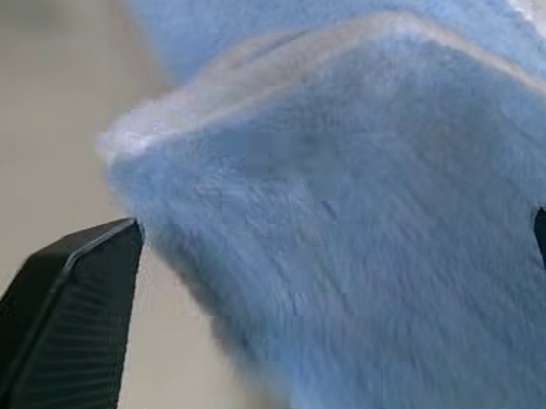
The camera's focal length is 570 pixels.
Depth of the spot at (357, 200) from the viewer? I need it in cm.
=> It's about 12.5 centimetres away.
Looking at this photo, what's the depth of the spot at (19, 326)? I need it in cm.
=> That's 6.5 centimetres.
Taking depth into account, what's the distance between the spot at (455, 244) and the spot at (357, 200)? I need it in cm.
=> Close to 2.3 centimetres.
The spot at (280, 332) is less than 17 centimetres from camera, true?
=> yes
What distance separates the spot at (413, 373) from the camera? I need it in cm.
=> I'd say 11.5 centimetres.
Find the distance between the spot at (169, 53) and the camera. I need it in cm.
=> I'd say 16.8 centimetres.
